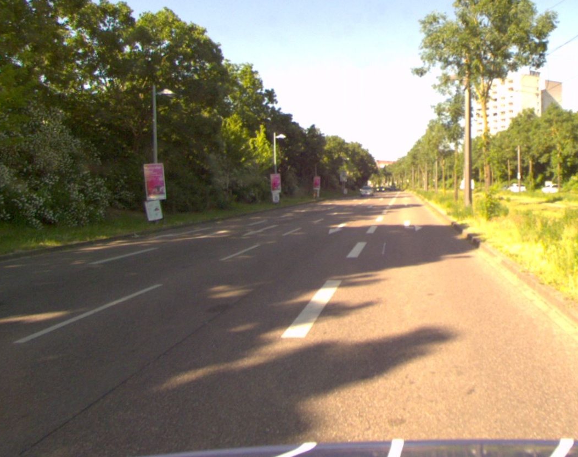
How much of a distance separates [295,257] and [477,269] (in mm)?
4893

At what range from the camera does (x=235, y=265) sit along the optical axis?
38.7 ft

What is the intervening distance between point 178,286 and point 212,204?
25.3 m

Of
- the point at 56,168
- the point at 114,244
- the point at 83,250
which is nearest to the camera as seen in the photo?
the point at 83,250

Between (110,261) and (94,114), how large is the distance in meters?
15.2

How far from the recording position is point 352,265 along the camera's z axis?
1069cm

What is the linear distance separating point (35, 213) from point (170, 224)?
6032 millimetres

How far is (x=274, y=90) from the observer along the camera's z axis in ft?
184

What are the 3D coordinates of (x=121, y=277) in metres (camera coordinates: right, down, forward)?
(-3.19, 0.93, 11.24)

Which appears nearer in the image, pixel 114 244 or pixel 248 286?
pixel 248 286

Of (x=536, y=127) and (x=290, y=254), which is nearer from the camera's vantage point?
(x=290, y=254)

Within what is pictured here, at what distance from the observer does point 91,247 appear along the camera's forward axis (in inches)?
714

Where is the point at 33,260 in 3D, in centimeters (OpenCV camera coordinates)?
(-662, 78, 1565)

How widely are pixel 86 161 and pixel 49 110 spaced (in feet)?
9.06

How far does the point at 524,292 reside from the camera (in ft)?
22.7

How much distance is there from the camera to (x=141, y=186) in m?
28.5

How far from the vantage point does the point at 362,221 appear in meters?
23.7

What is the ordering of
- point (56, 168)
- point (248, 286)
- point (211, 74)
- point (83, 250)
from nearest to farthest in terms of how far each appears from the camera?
1. point (248, 286)
2. point (83, 250)
3. point (56, 168)
4. point (211, 74)

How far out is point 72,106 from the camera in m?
27.3

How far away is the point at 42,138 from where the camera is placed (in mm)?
23339

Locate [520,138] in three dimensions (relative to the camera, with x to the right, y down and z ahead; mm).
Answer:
(26037, -10053, 51332)

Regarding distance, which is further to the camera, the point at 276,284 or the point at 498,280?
the point at 276,284

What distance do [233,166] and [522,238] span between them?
30859 mm
